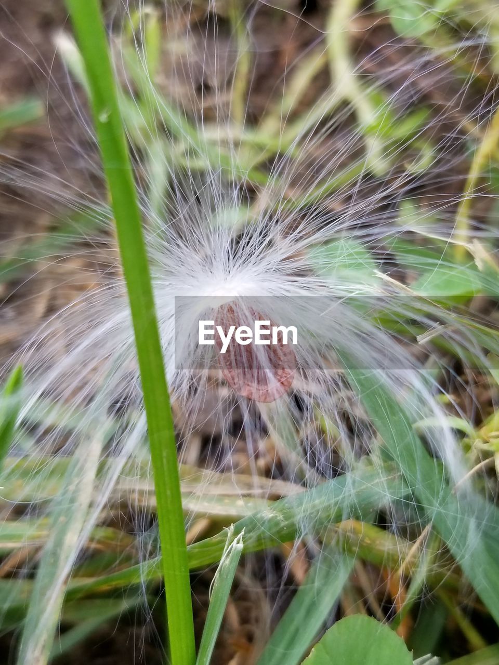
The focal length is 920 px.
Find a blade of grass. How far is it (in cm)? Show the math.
Position in the image: (273, 525)
Endpoints: (68, 597), (398, 480)
Size in the image = sqrt((398 - 68)^2 + (597 - 480)^2) = 350 px
Real size: about 2.6 cm
Depth = focal length * real size / size in the image = 920 * 2.6 / 350 = 6.8 cm
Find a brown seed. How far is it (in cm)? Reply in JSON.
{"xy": [253, 358], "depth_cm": 7.2}
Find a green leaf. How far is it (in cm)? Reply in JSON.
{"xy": [344, 261], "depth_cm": 7.2}
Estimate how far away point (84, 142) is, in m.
0.074
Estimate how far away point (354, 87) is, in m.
0.077
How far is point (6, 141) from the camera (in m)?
0.079
